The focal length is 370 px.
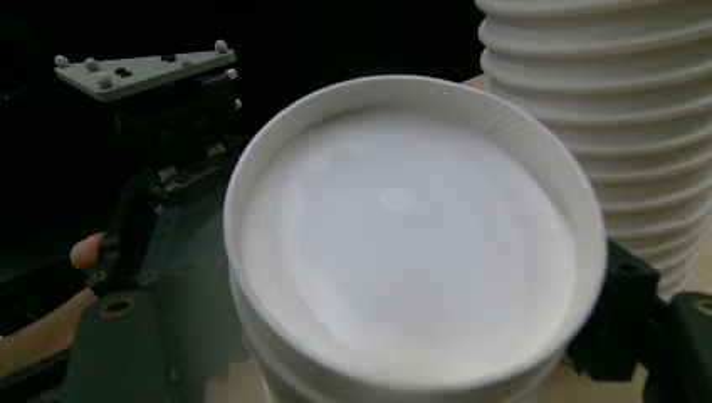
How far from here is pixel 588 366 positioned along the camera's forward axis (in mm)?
78

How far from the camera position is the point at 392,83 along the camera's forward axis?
0.301 ft

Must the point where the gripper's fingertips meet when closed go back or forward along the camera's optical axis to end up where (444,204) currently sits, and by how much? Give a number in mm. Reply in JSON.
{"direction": "back", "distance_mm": 30}

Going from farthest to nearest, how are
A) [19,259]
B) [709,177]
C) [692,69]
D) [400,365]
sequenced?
1. [19,259]
2. [709,177]
3. [692,69]
4. [400,365]

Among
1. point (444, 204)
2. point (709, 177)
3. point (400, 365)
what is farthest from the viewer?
point (709, 177)

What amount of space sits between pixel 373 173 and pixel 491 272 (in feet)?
0.110

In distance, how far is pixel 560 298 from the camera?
69 millimetres

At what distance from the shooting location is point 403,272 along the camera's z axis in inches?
2.88

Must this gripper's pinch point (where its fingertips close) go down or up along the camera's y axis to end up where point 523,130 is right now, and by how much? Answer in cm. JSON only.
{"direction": "up", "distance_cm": 2.3}

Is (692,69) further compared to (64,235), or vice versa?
(64,235)

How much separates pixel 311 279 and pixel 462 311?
2.9cm

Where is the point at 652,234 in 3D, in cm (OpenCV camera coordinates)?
(11.5, 1.3, 14.0)

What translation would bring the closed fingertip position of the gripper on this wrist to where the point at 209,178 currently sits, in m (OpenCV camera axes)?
(-0.085, -0.018, 0.078)

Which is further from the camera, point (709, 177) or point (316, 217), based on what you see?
point (709, 177)

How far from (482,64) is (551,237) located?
97 millimetres

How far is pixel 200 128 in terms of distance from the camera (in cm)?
19.1

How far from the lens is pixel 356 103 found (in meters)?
0.093

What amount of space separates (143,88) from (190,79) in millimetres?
28

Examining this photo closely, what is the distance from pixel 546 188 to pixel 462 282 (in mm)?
32

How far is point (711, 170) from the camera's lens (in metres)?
0.132

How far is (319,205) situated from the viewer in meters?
0.080

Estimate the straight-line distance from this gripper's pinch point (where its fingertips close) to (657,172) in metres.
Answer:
0.097

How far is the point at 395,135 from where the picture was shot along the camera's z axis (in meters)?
0.091

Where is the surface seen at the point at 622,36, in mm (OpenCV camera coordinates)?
(77, -48, 105)

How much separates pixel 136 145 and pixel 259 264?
0.141m

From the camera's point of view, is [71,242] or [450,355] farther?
[71,242]

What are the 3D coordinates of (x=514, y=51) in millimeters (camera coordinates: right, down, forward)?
(55, -51, 124)
